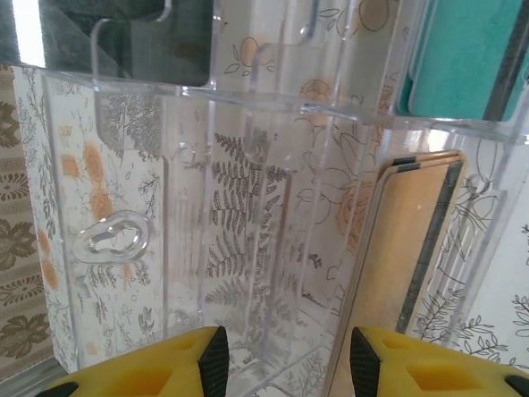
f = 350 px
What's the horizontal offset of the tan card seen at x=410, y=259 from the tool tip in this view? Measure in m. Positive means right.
0.039
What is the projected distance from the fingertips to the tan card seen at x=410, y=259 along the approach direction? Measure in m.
0.026
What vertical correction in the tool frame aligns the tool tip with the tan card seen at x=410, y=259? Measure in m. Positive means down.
-0.009
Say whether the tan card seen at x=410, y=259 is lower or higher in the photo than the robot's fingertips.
higher
